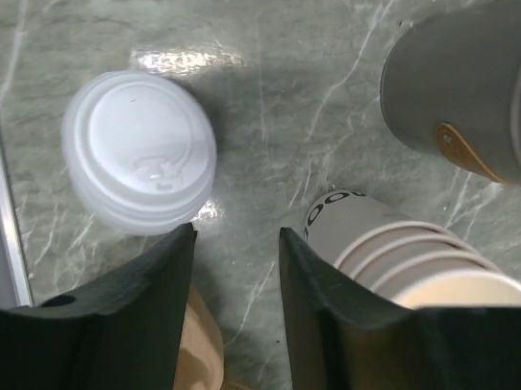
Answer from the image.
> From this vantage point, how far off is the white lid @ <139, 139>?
23.5 cm
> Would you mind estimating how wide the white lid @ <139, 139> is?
9.2 cm
